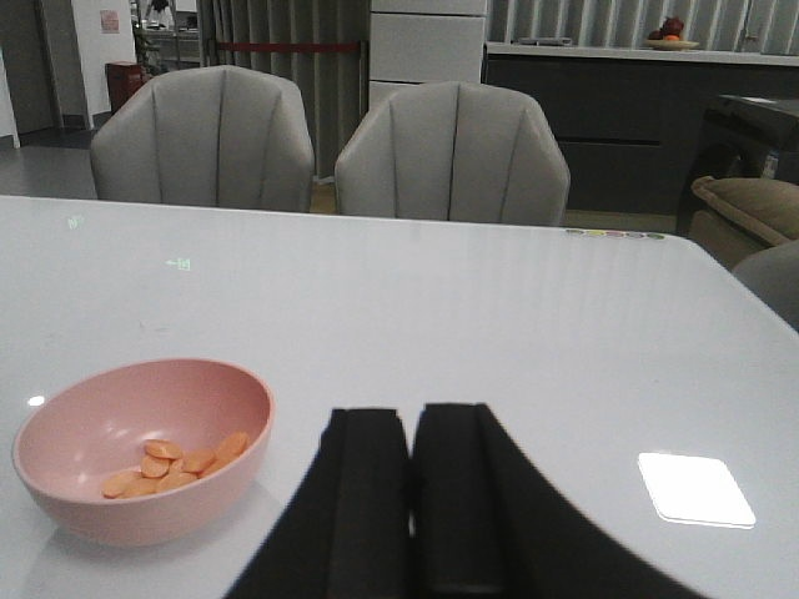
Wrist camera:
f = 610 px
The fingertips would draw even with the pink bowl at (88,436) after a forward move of 0.204 m.
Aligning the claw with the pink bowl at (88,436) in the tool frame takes 0.181 m to the left and 0.135 m down.
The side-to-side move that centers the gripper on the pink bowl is 0.181 m to the left.
